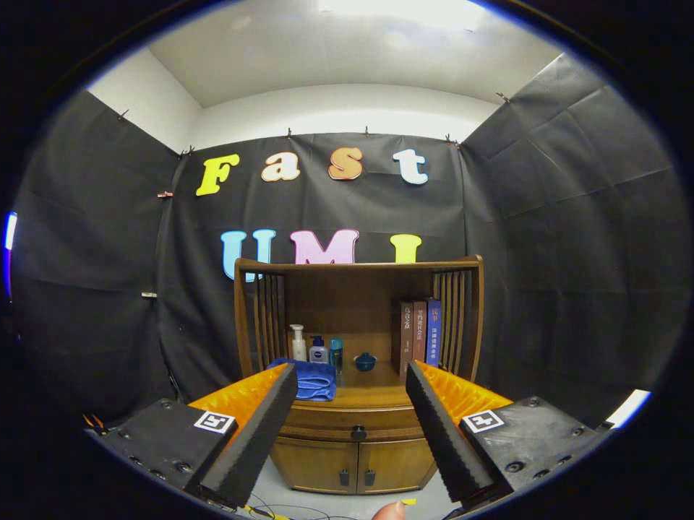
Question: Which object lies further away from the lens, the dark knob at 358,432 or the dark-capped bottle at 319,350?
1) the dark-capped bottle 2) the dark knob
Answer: 1

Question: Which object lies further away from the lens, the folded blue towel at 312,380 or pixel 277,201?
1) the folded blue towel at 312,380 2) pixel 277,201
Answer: 2

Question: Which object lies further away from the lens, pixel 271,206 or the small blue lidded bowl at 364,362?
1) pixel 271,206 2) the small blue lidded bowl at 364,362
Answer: 1

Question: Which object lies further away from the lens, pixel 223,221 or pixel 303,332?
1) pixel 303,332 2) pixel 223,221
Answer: 2

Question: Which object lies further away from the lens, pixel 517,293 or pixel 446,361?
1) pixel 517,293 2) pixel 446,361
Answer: 1

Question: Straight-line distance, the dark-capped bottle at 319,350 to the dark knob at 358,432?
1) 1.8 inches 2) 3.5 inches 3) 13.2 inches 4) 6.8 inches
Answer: 3

